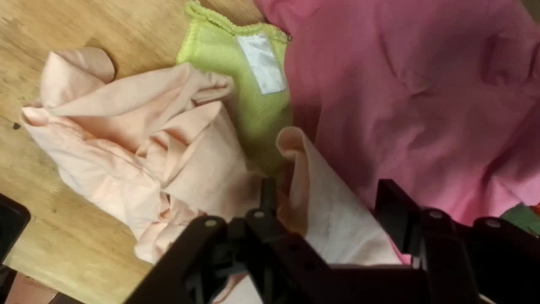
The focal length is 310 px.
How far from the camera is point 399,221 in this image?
0.138 metres

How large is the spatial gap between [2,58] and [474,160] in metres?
0.316

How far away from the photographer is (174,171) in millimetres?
163

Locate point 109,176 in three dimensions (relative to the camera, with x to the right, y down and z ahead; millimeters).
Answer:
(-117, 16, 222)

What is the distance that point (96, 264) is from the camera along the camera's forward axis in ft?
0.986

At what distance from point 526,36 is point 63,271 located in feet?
1.357

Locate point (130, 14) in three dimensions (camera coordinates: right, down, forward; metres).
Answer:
(-0.092, -0.092, 0.203)

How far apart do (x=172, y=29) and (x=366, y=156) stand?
151mm

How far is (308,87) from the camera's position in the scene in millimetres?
193

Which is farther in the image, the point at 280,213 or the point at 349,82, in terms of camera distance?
the point at 349,82

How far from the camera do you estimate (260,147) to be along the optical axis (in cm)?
22.4

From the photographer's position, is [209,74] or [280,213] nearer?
[280,213]

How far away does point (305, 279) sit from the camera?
81 mm

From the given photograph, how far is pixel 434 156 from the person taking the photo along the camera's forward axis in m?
0.180

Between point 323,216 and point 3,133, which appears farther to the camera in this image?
point 3,133

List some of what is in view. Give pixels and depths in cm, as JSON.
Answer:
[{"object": "pink cloth", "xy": [405, 97], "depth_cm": 18.9}, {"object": "peach cloth", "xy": [198, 156], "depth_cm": 16.3}, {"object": "yellow cloth", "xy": [261, 122], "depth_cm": 21.6}]

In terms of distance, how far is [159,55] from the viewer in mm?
214

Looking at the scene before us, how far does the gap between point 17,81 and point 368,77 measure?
0.802ft
